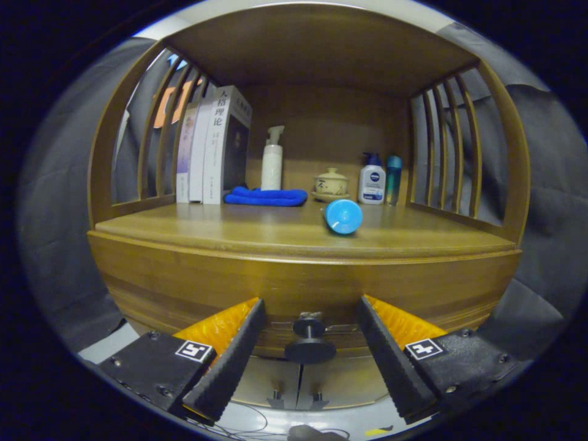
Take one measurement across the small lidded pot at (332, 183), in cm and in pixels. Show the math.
True size ≈ 7.3 cm
Edges: (314, 187), (348, 182)
Apparent size = sqrt((348 - 314)^2 + (187 - 182)^2) = 34 px
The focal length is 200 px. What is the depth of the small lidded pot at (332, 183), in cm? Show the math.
Distance = focal length * true size / apparent size = 200 * 7.3 / 34 = 42.9 cm
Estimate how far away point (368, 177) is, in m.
0.432
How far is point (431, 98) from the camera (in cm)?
31.3
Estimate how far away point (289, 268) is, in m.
0.130
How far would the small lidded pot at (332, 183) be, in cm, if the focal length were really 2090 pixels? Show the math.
Distance = focal length * true size / apparent size = 2090 * 7.3 / 34 = 448.7 cm
